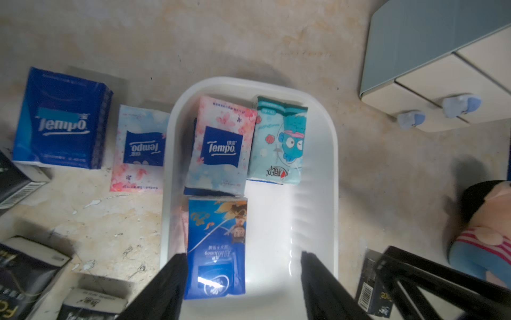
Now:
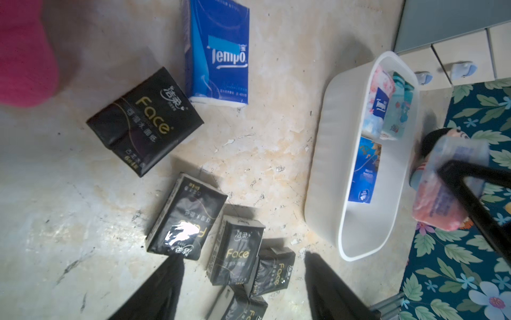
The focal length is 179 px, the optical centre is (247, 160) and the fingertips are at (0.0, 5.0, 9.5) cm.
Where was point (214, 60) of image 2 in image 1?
[41, 128]
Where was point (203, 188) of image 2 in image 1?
[22, 256]
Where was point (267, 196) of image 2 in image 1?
[151, 268]
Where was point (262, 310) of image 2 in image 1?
out of view
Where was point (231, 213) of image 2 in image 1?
[91, 286]
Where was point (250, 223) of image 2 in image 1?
[98, 305]
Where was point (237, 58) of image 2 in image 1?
[74, 126]
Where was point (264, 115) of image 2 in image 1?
[144, 175]
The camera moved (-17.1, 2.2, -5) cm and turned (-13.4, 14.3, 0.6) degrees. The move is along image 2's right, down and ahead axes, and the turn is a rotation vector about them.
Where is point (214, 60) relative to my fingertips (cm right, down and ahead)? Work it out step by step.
Same point in image 1: (41, 128)
Lens distortion: small
Corrected for the turn = (41, 128) rotated by (13.4, -14.3, -0.6) degrees = (-145, 57)
Parallax in x = -145 - 214 = -359 px
Pixels from centre = -145 - 247 = -392 px
Depth = (focal length * move right - pixels from centre * move ahead) / parallax = (179 * (-17.1) - (-392) * (-5)) / (-359) = (-3060.9 - 1960) / (-359) = -5020.9 / (-359) = 14.0 cm
Right of the camera: about -2.6 cm
Down from the camera: about -7.4 cm
Offset = (right, down, depth) - fingertips = (-2.6, -7.4, 14.0) - (0.0, 5.0, 9.5) = (-2.6, -12.4, 4.5) cm
Would closing now pinch that exact spot? no
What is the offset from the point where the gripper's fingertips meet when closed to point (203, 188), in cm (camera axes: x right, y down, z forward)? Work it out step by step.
Same point in image 1: (22, 256)
Lens distortion: small
Corrected for the turn = (22, 256) rotated by (13.4, -14.3, -0.6) degrees = (-100, 241)
Parallax in x = -100 - 203 = -303 px
Pixels from centre = -100 - 247 = -347 px
Depth = (focal length * move right - pixels from centre * move ahead) / parallax = (179 * (-17.1) - (-347) * (-5)) / (-303) = (-3060.9 - 1735) / (-303) = -4795.9 / (-303) = 15.8 cm
Right of the camera: about -3.9 cm
Down from the camera: about 2.3 cm
Offset = (right, down, depth) - fingertips = (-3.9, 2.3, 15.8) - (0.0, 5.0, 9.5) = (-3.9, -2.7, 6.3) cm
Would closing now pinch that exact spot? no
